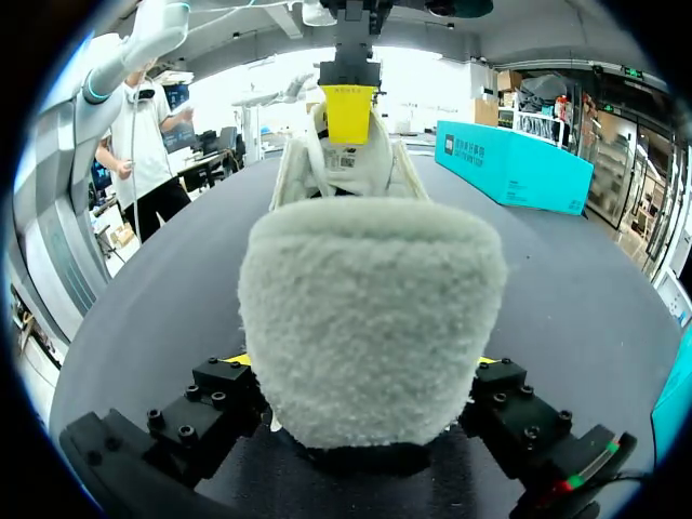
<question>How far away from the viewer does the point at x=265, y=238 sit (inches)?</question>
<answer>1.9 in</answer>
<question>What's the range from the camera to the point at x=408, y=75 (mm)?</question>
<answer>2772 mm</answer>
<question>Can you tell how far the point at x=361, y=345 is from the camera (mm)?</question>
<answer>48 mm</answer>
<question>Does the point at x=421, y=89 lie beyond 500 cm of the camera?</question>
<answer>no</answer>
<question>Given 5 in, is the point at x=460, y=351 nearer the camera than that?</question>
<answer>yes</answer>
